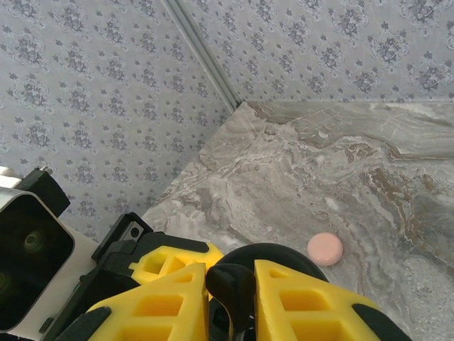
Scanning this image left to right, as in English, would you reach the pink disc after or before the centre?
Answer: after
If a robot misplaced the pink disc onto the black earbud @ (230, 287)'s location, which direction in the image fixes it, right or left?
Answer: right
